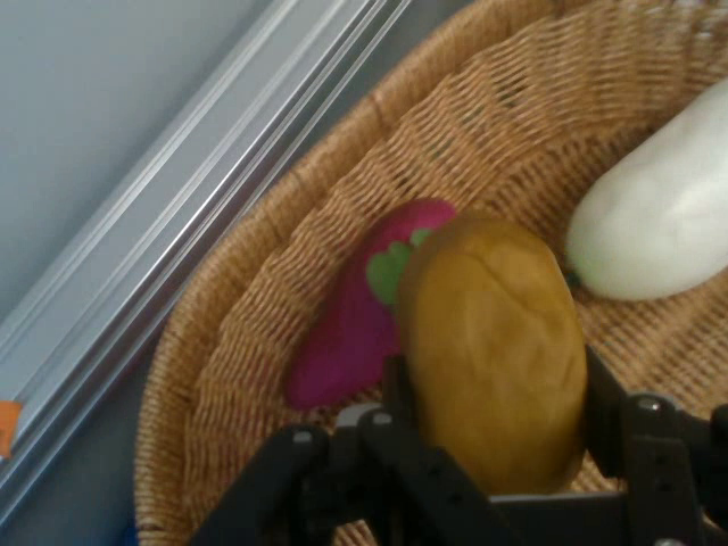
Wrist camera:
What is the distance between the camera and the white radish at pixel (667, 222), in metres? The white radish at pixel (667, 222) sits about 0.276 metres away.
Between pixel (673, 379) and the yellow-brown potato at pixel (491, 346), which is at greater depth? Pixel (673, 379) is the farther one.
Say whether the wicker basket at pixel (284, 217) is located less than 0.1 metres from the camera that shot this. No
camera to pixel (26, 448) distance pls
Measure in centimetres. I'd estimate 33.5 centimetres.
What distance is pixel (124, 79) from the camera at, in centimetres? Its depth is about 38.1 centimetres.
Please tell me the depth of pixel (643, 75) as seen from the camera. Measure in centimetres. Depth: 33.5 centimetres.
